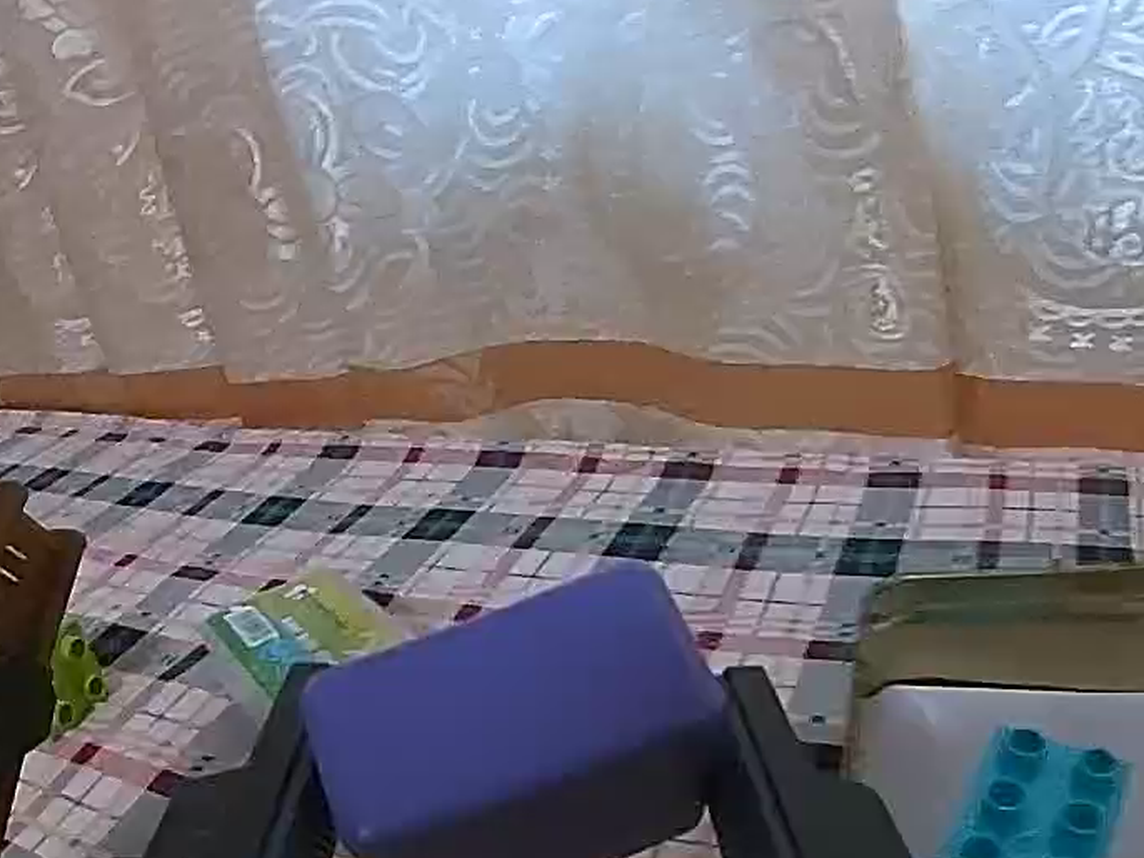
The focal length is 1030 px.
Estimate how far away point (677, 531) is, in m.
0.38
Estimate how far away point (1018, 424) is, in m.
0.38
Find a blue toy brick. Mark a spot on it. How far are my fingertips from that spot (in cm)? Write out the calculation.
Where the fingertips would meet: at (527, 710), depth ≈ 12.9 cm
Blue toy brick: at (494, 757), depth ≈ 9.1 cm
Forward = object depth - fingertip depth = 9.1 - 12.9 = -3.8 cm
Right of the fingertips ≈ -0.3 cm
Down from the fingertips ≈ -0.6 cm
Straight-line distance = sqrt(forward^2 + right^2 + down^2) = sqrt((-3.8)^2 + (-0.3)^2 + (-0.6)^2) = 3.9 cm
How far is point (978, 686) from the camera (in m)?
0.24
